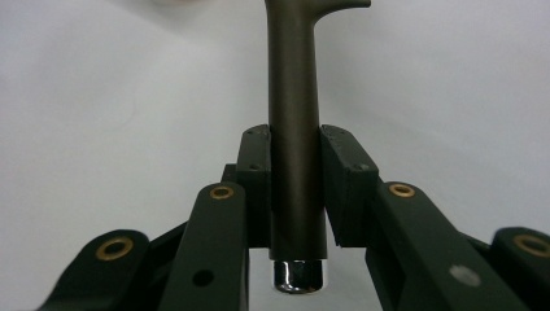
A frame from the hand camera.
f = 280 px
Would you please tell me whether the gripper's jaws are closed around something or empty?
Closed around something
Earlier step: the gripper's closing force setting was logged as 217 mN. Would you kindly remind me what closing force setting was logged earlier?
217 mN
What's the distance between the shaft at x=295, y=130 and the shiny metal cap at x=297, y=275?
4.6 centimetres.
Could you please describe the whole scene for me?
A black two-fingered gripper is holding a dark, grey-brown rod-like object between its jaws. The object has a shiny silver end at the bottom and a part that curves off to the right at the top. Behind it is a plain, pale surface.
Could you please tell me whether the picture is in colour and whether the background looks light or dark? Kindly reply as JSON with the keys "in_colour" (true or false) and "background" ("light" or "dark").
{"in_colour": true, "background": "light"}
